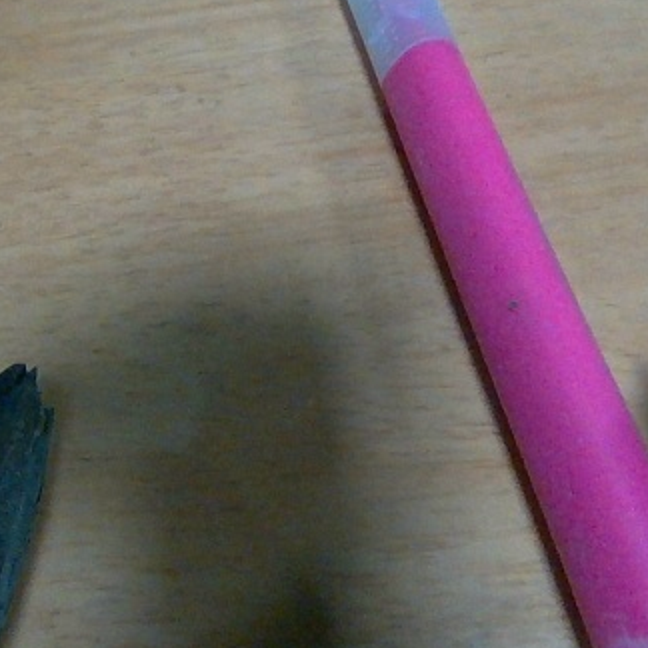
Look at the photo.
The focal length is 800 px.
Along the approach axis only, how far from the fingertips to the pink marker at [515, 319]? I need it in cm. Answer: 1.1
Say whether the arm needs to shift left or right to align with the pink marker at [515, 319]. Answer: right
